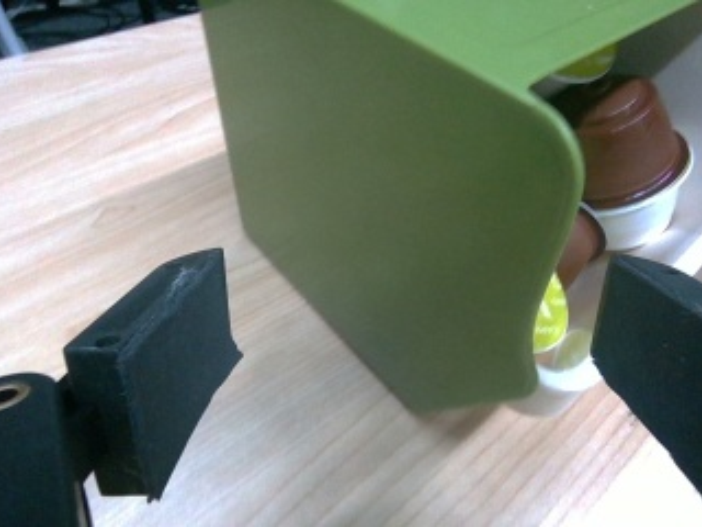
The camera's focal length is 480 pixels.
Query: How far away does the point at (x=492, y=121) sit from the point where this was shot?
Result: 8.3 centimeters.
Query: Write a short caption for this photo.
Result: Green container on a wooden surface
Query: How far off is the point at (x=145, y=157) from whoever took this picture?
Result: 26.7 centimeters.
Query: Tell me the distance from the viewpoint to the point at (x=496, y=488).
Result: 15.8 centimeters.
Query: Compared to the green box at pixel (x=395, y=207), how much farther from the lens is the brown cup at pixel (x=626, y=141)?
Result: 3.6 centimeters.
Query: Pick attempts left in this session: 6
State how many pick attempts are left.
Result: 6 attempts
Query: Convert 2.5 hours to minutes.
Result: 150 minutes
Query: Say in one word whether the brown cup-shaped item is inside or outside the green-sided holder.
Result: Inside
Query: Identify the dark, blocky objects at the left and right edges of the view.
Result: They are the fingers of the gripper.
